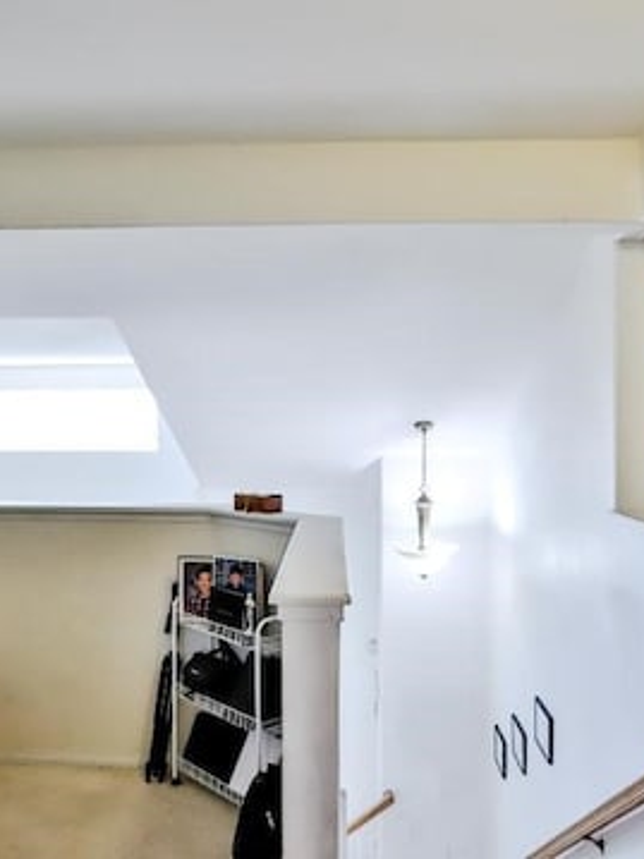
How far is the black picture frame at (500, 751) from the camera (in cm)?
438.5
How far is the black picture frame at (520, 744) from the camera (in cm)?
395.3
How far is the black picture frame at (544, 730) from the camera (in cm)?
345.5
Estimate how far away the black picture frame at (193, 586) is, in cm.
328.9
